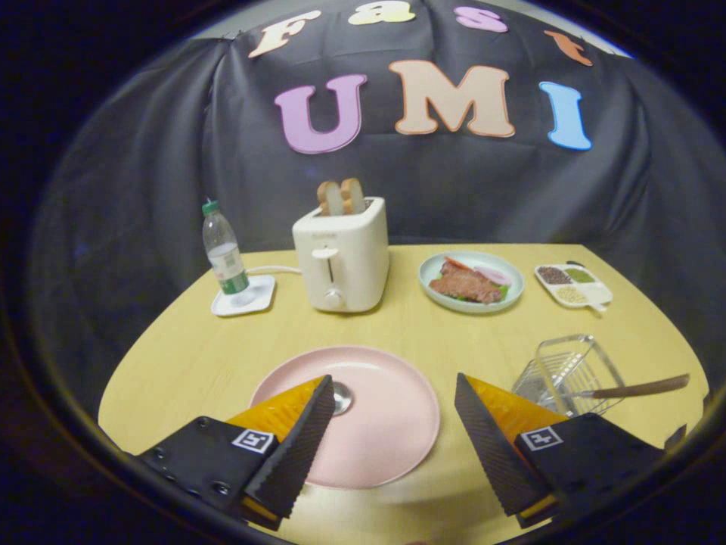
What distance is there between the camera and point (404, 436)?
202mm

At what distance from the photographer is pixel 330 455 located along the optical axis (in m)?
0.187

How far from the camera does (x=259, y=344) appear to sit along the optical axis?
0.371 metres

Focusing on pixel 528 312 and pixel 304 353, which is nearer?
pixel 304 353

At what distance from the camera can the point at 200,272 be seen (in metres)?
0.819

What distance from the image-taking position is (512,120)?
0.487m

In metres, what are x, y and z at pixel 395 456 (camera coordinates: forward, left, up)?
(0.180, -0.023, -0.209)

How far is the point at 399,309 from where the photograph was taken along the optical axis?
41.6cm

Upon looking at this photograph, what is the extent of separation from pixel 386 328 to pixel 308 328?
0.423ft

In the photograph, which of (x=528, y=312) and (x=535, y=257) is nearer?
(x=528, y=312)

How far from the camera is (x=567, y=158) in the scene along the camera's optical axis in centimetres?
48.1

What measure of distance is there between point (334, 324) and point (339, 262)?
0.121 meters

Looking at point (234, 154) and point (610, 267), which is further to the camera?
point (234, 154)

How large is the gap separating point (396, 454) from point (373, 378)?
11.6 cm

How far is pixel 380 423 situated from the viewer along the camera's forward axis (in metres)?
0.222

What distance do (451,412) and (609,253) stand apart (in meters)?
0.889

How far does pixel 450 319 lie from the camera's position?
1.239 ft

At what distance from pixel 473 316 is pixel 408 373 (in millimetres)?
175

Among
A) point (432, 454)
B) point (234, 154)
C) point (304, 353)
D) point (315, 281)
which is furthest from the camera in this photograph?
point (234, 154)

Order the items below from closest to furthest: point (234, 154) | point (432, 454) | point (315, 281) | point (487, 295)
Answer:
point (432, 454), point (487, 295), point (315, 281), point (234, 154)

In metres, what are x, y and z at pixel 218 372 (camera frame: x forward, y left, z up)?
(0.315, 0.237, -0.173)

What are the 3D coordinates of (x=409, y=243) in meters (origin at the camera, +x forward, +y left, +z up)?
(0.757, -0.143, 0.105)

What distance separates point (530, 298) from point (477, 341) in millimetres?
169
